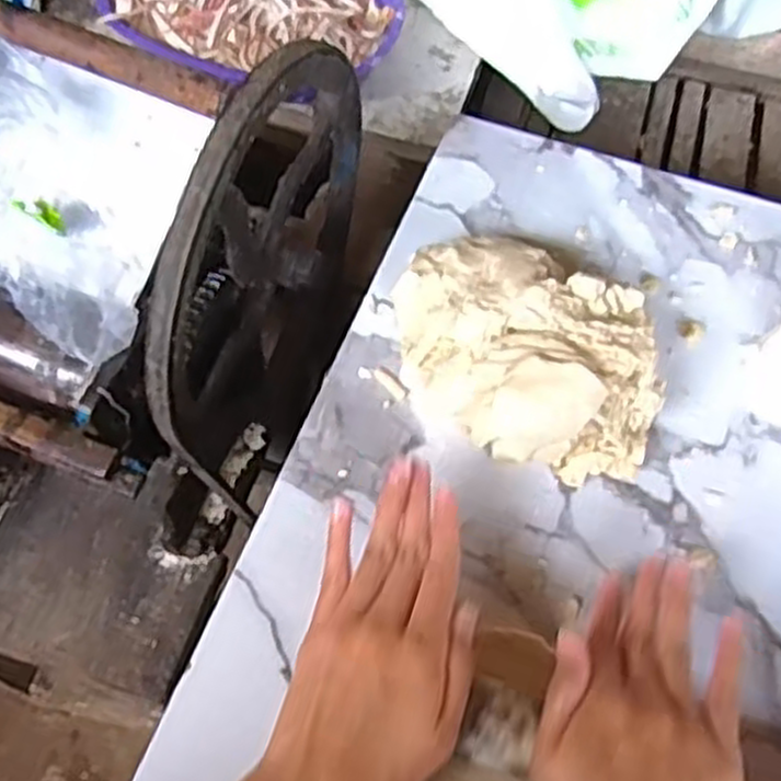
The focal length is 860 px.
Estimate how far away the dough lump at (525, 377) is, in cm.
48.2
